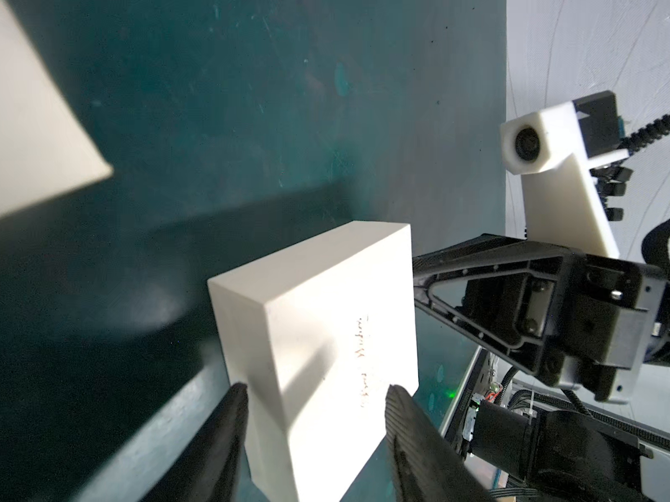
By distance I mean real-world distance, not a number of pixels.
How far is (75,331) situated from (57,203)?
0.106 feet

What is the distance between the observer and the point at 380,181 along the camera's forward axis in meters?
0.179

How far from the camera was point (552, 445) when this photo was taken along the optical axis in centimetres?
31.2

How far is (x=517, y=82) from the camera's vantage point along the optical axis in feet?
1.425

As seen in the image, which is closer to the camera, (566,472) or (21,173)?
(21,173)

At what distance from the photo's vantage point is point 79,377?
0.075 meters

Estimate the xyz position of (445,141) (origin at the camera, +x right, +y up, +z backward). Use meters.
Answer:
(0.096, 0.090, -0.250)

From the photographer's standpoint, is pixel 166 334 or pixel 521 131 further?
pixel 521 131

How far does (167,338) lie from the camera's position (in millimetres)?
91

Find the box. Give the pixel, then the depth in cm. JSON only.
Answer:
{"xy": [312, 321], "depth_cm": 9.4}

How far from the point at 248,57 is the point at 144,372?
10.9 cm

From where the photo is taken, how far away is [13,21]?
57 mm

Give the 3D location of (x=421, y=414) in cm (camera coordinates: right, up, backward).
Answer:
(2.4, -4.2, -8.1)

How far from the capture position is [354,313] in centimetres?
10.9

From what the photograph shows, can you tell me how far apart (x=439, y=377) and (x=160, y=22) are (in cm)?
33.3

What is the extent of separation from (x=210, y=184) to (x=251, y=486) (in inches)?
4.78

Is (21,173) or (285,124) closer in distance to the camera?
(21,173)

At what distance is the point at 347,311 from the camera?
10.6cm
